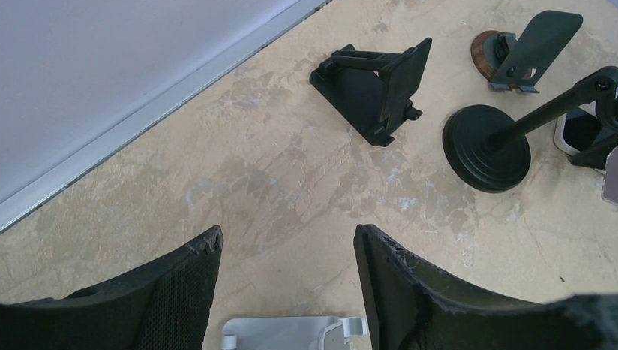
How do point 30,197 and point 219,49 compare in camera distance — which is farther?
point 219,49

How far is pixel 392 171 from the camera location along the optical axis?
36.0 cm

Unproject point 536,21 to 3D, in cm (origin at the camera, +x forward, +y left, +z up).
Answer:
(36.4, -26.1, 17.6)

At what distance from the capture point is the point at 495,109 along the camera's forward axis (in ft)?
1.32

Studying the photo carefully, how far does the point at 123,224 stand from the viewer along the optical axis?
0.948 feet

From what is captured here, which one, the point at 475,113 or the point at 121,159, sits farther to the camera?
the point at 475,113

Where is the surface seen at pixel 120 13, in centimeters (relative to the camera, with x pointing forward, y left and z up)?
(24.3, 14.2, 12.1)

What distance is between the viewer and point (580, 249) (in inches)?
14.82

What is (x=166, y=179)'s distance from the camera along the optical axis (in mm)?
309

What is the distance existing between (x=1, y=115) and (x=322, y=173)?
26.2cm

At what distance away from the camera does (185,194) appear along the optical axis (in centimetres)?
30.8

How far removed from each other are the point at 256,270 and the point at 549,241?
1.116 ft

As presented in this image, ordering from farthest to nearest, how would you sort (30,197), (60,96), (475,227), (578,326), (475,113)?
(475,113)
(475,227)
(30,197)
(60,96)
(578,326)

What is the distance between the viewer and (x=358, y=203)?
0.34 meters

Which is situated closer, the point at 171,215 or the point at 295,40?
the point at 171,215

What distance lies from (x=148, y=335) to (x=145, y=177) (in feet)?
0.83

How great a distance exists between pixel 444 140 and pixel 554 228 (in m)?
0.17

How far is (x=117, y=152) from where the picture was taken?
308 mm

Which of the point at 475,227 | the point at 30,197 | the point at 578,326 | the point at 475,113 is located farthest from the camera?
the point at 475,113

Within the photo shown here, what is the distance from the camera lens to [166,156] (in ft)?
1.04

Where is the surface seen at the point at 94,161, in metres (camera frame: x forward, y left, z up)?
(0.303, 0.201, 0.013)

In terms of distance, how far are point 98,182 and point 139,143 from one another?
2.03 inches
